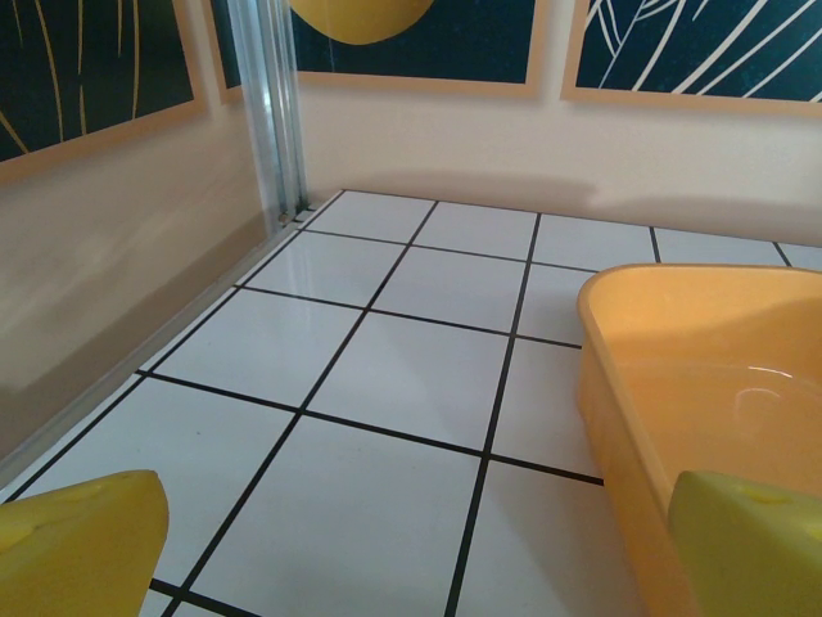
Question: How far does the hand need to go straight ahead to be even with the orange plastic tray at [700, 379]?
Answer: Looks like 168 millimetres.

Question: Checking alignment with the orange plastic tray: does the arm go left or right?
Answer: It's right for the orange plastic tray.

